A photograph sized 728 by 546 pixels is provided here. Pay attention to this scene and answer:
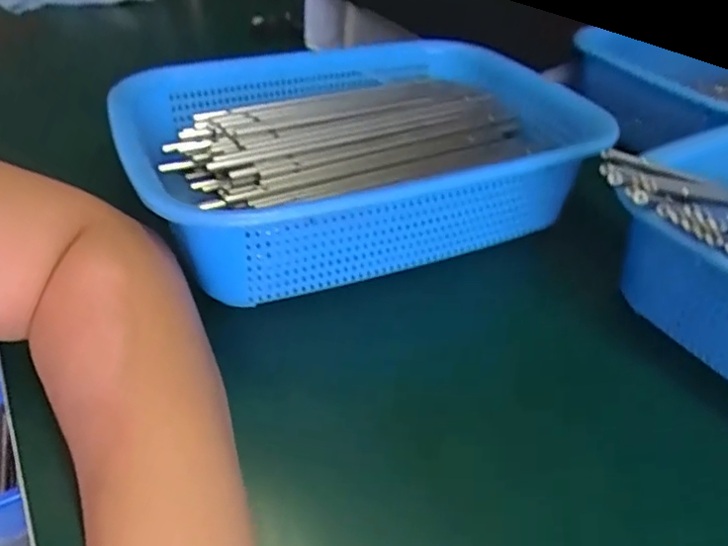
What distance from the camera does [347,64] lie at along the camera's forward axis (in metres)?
0.419

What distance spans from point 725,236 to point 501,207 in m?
0.123

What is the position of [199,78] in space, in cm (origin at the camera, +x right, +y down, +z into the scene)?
(-10.9, -12.8, 38.6)

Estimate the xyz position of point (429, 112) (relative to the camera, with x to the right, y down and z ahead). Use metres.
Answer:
(0.047, -0.115, 0.418)

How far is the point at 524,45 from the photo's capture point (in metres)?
0.441

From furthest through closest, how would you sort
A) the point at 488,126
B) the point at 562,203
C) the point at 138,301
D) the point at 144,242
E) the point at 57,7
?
the point at 57,7 → the point at 488,126 → the point at 562,203 → the point at 144,242 → the point at 138,301

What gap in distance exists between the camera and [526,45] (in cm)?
44.6

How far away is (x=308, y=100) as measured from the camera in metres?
0.414

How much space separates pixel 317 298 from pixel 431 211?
0.085 metres

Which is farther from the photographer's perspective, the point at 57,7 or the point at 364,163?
the point at 57,7

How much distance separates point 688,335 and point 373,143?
0.220 meters

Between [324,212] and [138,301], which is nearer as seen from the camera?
[138,301]

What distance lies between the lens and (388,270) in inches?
13.64

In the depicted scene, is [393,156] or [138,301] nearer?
[138,301]

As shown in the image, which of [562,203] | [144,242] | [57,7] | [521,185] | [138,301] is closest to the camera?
[138,301]

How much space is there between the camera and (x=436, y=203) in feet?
1.038

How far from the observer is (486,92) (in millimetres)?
427

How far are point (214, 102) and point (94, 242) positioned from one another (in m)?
0.174

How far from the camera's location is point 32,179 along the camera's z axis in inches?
9.69

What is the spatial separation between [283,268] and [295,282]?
0.015m

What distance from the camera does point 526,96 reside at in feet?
1.298

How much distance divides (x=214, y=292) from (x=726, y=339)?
254mm

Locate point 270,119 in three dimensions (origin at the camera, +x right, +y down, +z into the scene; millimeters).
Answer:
(-63, -104, 394)
